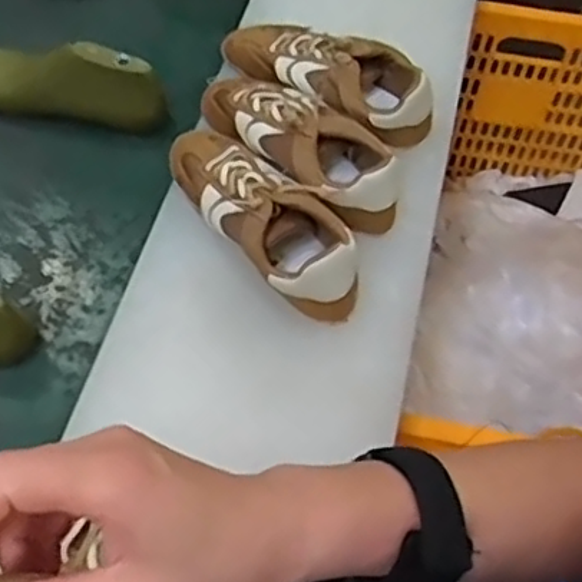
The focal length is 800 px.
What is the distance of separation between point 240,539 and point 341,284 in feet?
1.17

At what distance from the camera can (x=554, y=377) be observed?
1038 mm

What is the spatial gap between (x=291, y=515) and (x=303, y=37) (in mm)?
566

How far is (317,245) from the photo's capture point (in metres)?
0.70

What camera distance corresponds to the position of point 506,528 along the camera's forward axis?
0.35 meters

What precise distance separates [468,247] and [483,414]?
25.1cm

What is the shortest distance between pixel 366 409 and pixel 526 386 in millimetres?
469

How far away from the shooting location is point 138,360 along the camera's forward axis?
0.64 meters

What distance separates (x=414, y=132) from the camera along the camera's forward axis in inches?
29.30

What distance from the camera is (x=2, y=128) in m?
0.81

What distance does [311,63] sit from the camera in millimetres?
736

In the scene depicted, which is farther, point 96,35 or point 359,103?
point 96,35

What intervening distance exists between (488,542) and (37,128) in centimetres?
63.7

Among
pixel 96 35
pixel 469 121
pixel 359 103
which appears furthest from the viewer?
pixel 469 121

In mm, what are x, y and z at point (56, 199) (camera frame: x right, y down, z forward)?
(-227, -88, 774)

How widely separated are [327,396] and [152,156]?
314 millimetres

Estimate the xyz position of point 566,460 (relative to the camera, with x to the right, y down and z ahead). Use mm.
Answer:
(127, 78, 375)

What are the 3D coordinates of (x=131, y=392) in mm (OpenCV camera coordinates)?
(-124, 78, 628)

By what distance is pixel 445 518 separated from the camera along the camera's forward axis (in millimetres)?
339

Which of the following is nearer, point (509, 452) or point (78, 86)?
point (509, 452)

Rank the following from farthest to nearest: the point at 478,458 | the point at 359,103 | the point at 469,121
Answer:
the point at 469,121 > the point at 359,103 > the point at 478,458

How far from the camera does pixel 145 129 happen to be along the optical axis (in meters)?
0.81

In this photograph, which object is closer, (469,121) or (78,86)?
(78,86)
